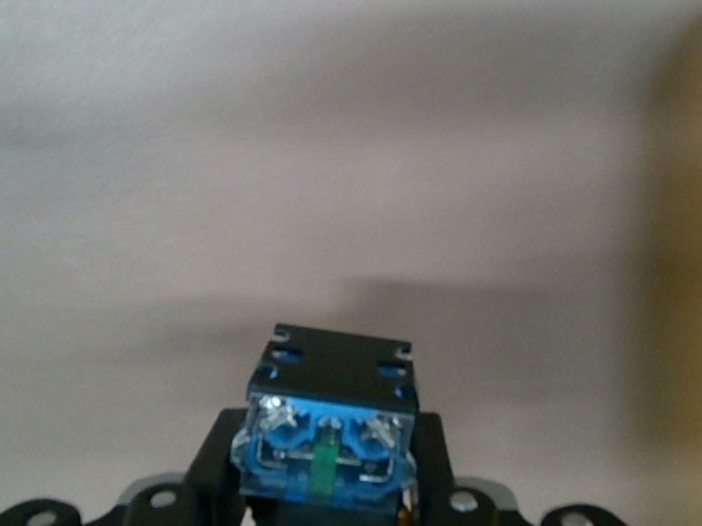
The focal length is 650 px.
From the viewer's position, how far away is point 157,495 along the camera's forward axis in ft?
0.402

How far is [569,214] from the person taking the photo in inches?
7.16

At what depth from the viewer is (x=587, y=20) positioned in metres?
0.161

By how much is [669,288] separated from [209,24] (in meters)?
0.151

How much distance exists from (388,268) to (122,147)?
8.2 centimetres

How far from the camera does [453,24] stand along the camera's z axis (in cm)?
16.3

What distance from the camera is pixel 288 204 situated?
0.184 meters

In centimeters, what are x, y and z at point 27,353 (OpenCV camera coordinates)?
(-10.0, 2.8, 20.6)

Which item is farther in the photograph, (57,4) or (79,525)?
(57,4)

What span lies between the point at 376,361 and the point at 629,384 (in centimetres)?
10.1

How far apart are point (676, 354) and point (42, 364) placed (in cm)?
19.7

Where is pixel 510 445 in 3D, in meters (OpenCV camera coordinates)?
(0.052, 0.059, 0.214)

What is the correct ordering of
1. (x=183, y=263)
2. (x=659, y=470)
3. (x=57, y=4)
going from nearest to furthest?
(x=57, y=4) → (x=183, y=263) → (x=659, y=470)

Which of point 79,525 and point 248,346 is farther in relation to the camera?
point 248,346

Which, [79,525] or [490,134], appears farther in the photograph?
[490,134]

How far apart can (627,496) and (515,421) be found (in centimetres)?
5.0

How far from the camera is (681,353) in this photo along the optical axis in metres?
0.198

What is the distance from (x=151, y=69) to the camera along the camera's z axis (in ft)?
0.559

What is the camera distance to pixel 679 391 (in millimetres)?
203

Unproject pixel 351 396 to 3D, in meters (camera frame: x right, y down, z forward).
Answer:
(0.000, 0.026, 0.132)

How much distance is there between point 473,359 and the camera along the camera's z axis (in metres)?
0.202

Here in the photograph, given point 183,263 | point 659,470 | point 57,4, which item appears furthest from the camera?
point 659,470

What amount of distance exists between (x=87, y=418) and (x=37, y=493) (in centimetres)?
3.8
